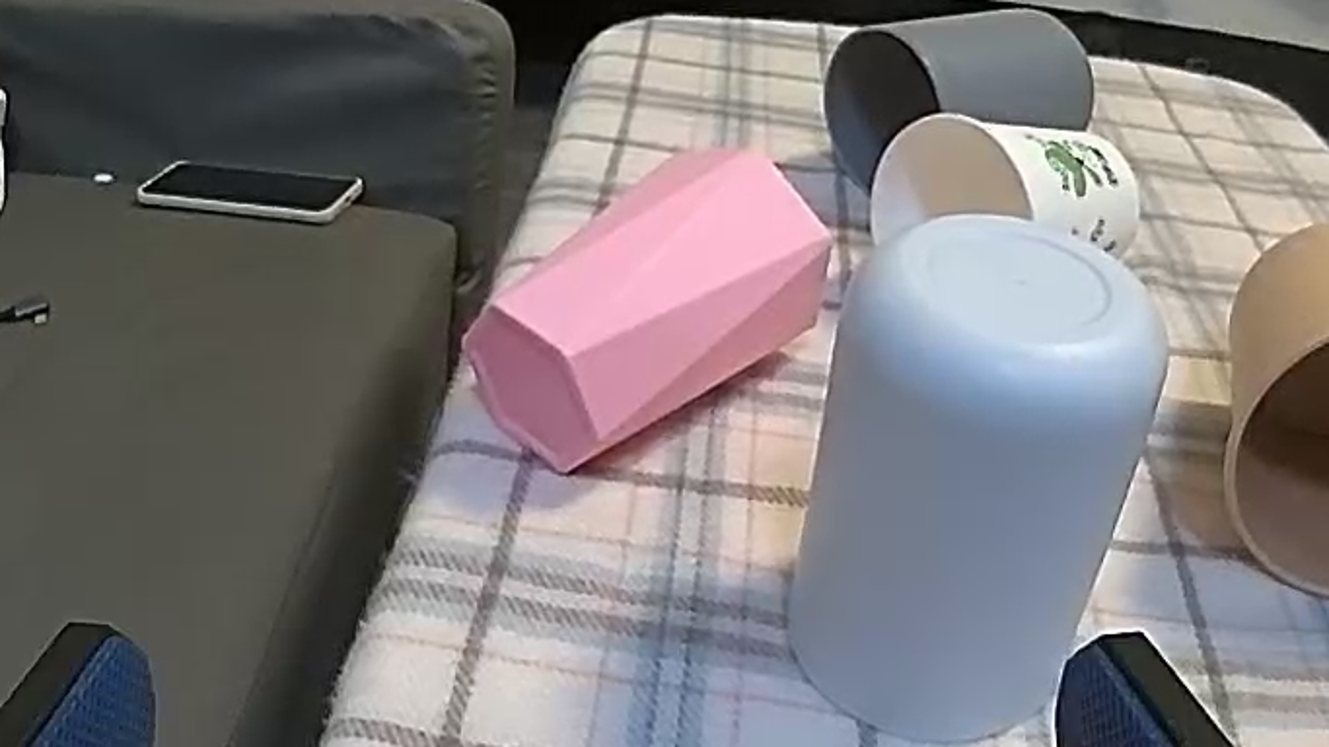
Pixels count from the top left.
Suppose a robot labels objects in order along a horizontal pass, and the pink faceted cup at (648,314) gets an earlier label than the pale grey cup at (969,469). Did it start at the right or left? Left
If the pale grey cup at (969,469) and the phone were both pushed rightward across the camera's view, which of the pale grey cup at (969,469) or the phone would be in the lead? The pale grey cup
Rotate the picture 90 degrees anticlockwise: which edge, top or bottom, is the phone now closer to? Bottom
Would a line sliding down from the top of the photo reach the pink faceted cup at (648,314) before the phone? No
